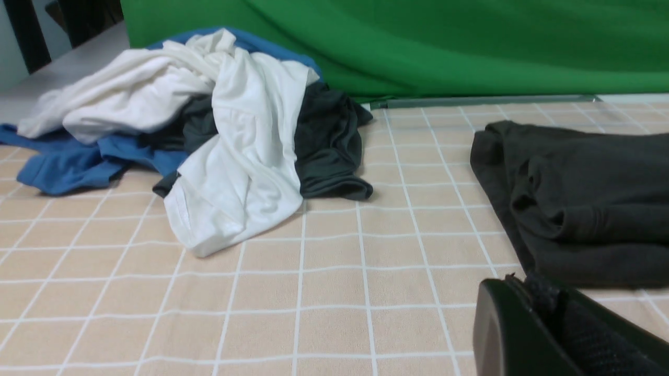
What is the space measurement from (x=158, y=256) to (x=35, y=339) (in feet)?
0.320

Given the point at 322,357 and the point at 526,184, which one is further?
the point at 526,184

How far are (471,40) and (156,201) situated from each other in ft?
1.422

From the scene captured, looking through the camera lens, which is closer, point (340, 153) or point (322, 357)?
point (322, 357)

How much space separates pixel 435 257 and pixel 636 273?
134 mm

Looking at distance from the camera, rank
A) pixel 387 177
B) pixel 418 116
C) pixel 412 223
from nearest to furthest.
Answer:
pixel 412 223
pixel 387 177
pixel 418 116

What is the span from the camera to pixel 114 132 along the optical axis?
1.640 ft

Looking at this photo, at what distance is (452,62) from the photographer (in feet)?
2.031

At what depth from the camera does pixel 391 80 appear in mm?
630

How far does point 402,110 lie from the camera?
0.604m

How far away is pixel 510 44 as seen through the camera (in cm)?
61.2

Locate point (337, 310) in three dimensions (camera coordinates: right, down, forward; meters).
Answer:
(0.001, 0.079, 0.319)

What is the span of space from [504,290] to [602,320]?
1.9 centimetres

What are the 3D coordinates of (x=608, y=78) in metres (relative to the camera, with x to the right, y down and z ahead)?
(0.359, -0.153, 0.626)

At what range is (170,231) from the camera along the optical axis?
15.78 inches

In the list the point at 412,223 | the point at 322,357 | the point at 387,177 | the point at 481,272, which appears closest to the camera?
the point at 322,357

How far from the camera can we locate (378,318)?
0.312 metres

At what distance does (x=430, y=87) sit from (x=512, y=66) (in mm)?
109

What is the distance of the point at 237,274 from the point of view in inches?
13.93

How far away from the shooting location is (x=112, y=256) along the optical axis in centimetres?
37.5

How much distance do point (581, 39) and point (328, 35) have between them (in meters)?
0.323

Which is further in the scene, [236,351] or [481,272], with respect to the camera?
[481,272]

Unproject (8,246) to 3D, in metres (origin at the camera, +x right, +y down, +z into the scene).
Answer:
(-0.269, 0.044, 0.389)
